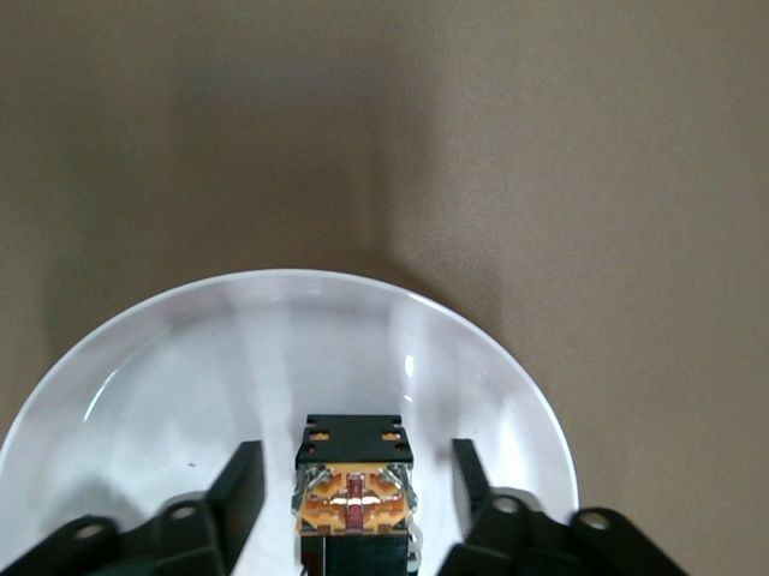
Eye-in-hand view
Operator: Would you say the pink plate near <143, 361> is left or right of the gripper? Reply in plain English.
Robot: To grasp the pink plate near <143, 361>, the jaws have to slide left.
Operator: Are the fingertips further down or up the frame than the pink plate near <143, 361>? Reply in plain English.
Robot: In the frame, the fingertips appear further down.
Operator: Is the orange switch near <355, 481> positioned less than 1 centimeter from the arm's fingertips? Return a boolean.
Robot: False
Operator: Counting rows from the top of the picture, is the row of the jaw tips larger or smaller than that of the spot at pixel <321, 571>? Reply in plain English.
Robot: The row number is smaller for the jaw tips.
